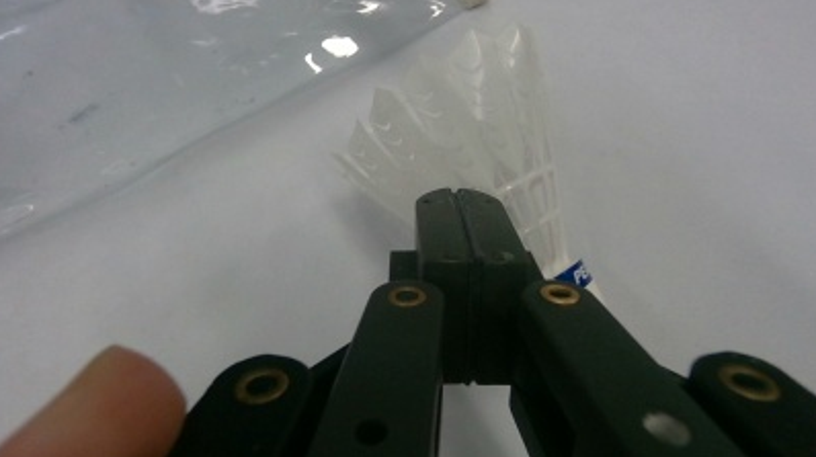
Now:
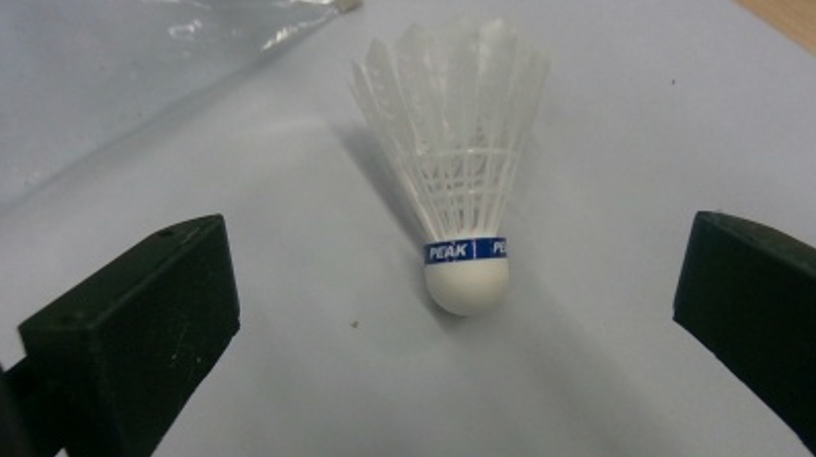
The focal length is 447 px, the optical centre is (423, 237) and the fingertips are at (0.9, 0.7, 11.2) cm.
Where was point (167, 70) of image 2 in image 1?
[281, 59]
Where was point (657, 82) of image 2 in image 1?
out of view
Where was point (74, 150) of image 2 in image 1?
[183, 134]
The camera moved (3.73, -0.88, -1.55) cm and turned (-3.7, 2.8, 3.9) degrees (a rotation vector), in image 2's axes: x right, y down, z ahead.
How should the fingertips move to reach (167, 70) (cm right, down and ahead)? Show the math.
Match in image 1: (281, 59)
Lens distortion: small
With the camera's turn undone = (281, 59) rotated by (3.7, -2.8, -3.9) degrees = (239, 33)
Shift in x = 239 - 167 = 72 px
Pixels from centre = 239 - 423 = -184 px
Depth = (focal length * move right - pixels from centre * move ahead) / shift = (447 * 3.73 - (-184) * (-1.55)) / 72 = (1667.31 - 285.2) / 72 = 1382.11 / 72 = 19.2 cm
Right of the camera = (x - centre x) * depth / focal length = (167 - 423) * 19.2 / 447 = -11.0 cm
Down from the camera = (y - centre y) * depth / focal length = (70 - 237) * 19.2 / 447 = -7.2 cm
Offset = (right, down, depth) - fingertips = (-11.0, -7.2, 19.2) - (0.9, 0.7, 11.2) = (-11.9, -7.9, 8.0) cm
Between the fingers? no
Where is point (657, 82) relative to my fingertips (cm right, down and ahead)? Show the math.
Match in image 1: out of view, so can't triangulate
Depth: about 17.7 cm
Right of the camera = (x - centre x) * depth / focal length = (657 - 423) * 17.7 / 447 = 9.3 cm
Down from the camera = (y - centre y) * depth / focal length = (82 - 237) * 17.7 / 447 = -6.1 cm
Offset = (right, down, depth) - fingertips = (9.3, -6.1, 17.7) - (0.9, 0.7, 11.2) = (8.4, -6.8, 6.5) cm
Between the fingers? no
